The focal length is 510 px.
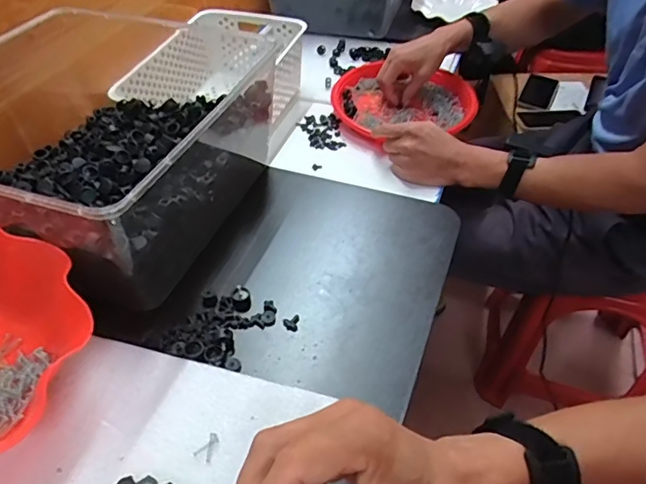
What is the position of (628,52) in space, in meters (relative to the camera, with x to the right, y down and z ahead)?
(0.440, -0.274, 0.736)

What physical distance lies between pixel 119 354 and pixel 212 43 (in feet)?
2.42

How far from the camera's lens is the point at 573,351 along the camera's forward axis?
1.41m

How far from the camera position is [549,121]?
1339 mm

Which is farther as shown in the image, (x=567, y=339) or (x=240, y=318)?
(x=567, y=339)

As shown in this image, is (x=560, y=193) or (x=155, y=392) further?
(x=560, y=193)

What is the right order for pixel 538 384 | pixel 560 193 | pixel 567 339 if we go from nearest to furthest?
1. pixel 560 193
2. pixel 538 384
3. pixel 567 339

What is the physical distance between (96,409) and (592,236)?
0.78 metres

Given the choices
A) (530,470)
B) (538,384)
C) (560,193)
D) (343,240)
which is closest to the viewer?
(530,470)

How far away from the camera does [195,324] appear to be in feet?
1.48

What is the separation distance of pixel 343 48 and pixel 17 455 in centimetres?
98.4

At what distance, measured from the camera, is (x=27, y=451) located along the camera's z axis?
36.6 cm

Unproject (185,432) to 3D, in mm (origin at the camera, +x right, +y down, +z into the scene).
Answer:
(-101, 139, 372)

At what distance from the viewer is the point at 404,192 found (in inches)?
30.72

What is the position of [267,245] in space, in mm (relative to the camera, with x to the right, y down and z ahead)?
(-58, 4, 529)

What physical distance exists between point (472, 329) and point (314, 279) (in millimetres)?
1127

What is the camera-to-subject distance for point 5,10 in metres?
0.58

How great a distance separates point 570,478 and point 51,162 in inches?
22.36

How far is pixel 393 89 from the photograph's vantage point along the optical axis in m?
0.91

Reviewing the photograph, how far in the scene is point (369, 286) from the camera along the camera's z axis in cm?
48.2

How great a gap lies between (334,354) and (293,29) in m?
0.69

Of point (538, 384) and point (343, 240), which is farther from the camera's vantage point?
point (538, 384)

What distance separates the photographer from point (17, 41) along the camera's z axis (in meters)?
0.62
